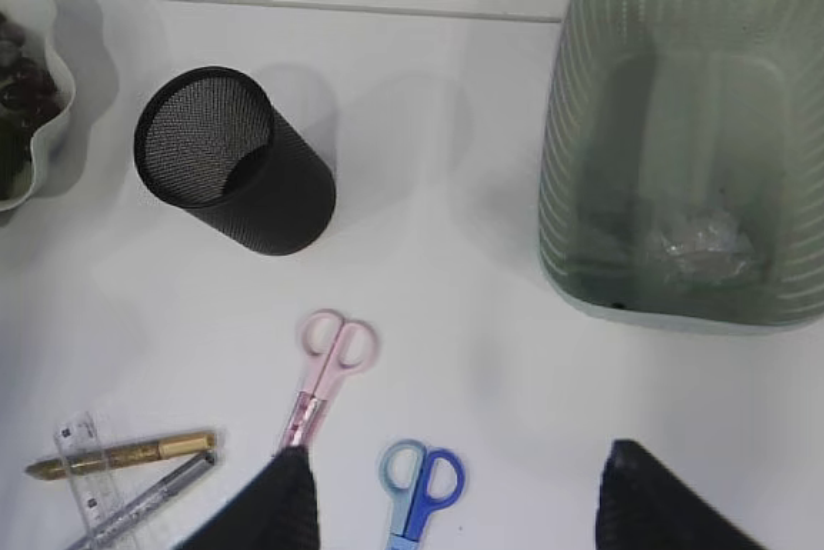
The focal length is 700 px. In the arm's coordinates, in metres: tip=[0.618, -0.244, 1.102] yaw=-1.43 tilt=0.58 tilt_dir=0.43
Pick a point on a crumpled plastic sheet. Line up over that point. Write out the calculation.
Crumpled plastic sheet: pixel (700, 243)
Going straight down, the gripper lands at: (539, 421)
Gap right in the image: about 0.091 m
Gap up in the image: about 0.096 m
Image right, in the arm's axes = (cos(yaw), sin(yaw)) = (cos(-1.43), sin(-1.43)) = (0.140, -0.990)
Image up, in the arm's axes = (-sin(yaw), cos(yaw)) = (0.990, 0.140)
Move = gap right * image right + gap up * image up = 0.091 * (0.140, -0.990) + 0.096 * (0.990, 0.140) = (0.108, -0.077) m
Goal = tip + move = (0.618, -0.244) + (0.108, -0.077) = (0.726, -0.321) m
Length of the move = sqrt(0.108^2 + (-0.077)^2) = 0.133 m
Lined up before moving (within 0.02 m)? 0.133 >= 0.02, so no
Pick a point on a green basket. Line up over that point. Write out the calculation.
Green basket: pixel (571, 216)
Going straight down, the gripper lands at: (539, 421)
Gap right in the image: about 0.023 m
Gap up in the image: about 0.127 m
Image right, in the arm's axes = (cos(yaw), sin(yaw)) = (cos(-1.43), sin(-1.43)) = (0.140, -0.990)
Image up, in the arm's axes = (-sin(yaw), cos(yaw)) = (0.990, 0.140)
Move = gap right * image right + gap up * image up = 0.023 * (0.140, -0.990) + 0.127 * (0.990, 0.140) = (0.129, -0.005) m
Goal = tip + move = (0.618, -0.244) + (0.129, -0.005) = (0.747, -0.249) m
Length of the move = sqrt(0.129^2 + (-0.005)^2) = 0.129 m
Lined up before moving (within 0.02 m)? 0.129 >= 0.02, so no
